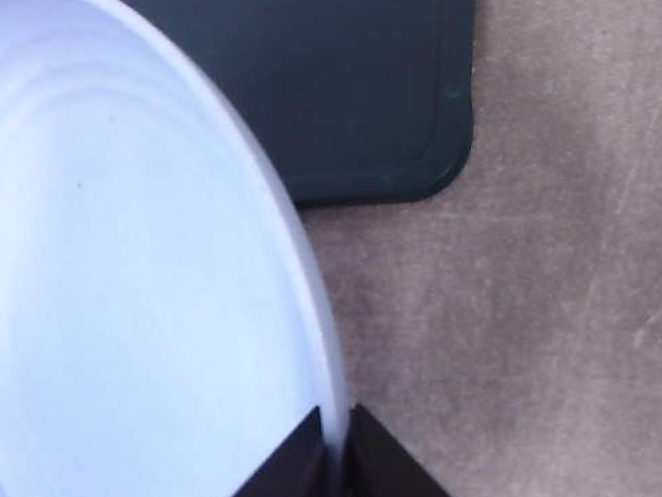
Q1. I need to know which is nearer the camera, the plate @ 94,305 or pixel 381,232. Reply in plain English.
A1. The plate @ 94,305 is in front.

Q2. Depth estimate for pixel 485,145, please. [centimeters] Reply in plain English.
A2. Pixel 485,145 sits about 23.5 centimeters away.

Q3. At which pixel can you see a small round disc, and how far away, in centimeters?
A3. This photo doesn't show any small round disc.

